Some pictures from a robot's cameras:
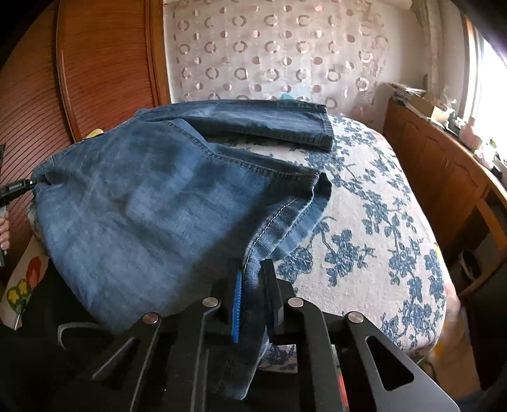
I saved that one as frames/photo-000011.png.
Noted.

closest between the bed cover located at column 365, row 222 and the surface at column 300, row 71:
the bed cover located at column 365, row 222
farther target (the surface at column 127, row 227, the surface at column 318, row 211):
the surface at column 318, row 211
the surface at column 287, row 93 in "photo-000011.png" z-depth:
1.694 m
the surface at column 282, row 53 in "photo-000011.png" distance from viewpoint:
1.394 m
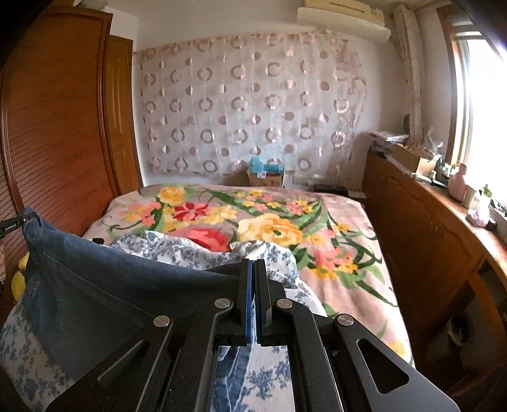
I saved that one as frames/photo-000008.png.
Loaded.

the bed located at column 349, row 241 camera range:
0.751 m
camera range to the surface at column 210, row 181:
1.953 m
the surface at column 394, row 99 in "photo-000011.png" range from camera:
1.307 m
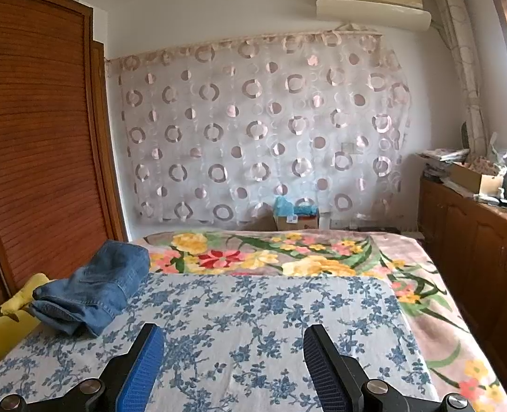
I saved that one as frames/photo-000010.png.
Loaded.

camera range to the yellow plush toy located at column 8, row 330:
0.480 m
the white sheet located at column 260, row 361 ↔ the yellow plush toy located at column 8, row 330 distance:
0.630 m
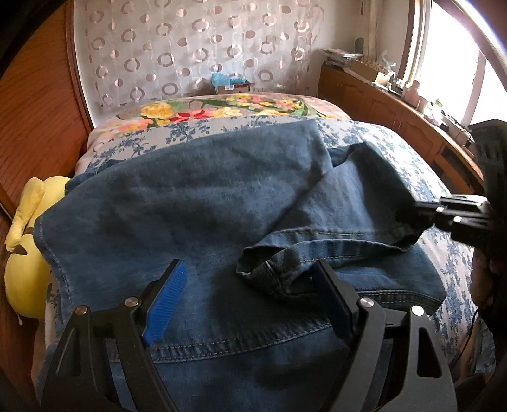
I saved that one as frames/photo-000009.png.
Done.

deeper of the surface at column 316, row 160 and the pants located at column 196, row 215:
the surface at column 316, row 160
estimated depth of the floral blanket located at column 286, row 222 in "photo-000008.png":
0.879 m
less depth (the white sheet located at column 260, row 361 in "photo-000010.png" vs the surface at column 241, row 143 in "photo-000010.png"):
the white sheet located at column 260, row 361 in "photo-000010.png"
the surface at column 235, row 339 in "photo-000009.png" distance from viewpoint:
0.098 m
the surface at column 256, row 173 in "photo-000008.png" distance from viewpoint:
1.671 m
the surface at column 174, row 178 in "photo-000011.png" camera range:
0.158 m
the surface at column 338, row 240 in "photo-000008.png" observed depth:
0.756 m
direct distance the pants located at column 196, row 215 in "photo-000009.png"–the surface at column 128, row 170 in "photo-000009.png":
0.061 m
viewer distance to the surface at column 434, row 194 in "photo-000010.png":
1.791 m
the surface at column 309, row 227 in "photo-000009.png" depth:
0.121 m
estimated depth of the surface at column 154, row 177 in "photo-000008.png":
1.989 m
